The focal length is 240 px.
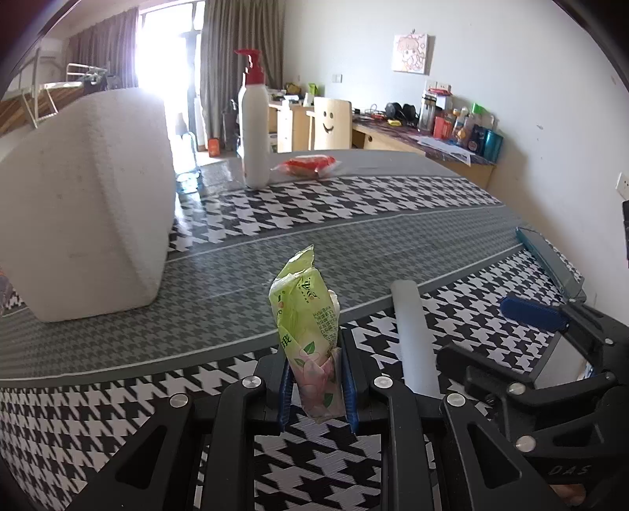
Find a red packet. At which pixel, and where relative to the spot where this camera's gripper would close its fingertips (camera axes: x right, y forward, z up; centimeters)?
(308, 164), offset (-1.3, 21.1, 20.1)

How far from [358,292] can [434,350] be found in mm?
74

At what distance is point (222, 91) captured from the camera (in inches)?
97.66

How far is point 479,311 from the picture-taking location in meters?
0.18

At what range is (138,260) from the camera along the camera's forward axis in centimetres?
13.7

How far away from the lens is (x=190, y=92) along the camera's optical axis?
238.9cm

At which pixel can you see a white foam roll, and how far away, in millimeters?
[412,334], 152 millimeters

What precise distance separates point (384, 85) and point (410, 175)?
145.5cm

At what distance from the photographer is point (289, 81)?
250.7 cm

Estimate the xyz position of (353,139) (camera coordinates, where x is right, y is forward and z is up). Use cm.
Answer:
(17.4, 100.8, 63.1)

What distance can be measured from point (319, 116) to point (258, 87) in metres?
1.04

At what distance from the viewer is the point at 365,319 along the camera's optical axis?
16.9 cm

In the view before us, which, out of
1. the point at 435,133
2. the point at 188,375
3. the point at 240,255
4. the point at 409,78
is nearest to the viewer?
the point at 188,375

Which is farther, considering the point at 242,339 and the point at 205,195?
the point at 205,195

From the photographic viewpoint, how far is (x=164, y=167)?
201mm

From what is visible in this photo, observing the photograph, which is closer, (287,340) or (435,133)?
(287,340)

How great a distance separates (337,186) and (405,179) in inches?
5.90

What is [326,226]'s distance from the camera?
25.4 cm

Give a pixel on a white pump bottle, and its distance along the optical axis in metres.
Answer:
(254, 129), 0.258 metres

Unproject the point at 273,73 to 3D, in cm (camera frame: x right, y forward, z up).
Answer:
(-62.9, 259.5, 292.6)

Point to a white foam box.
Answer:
(87, 200)
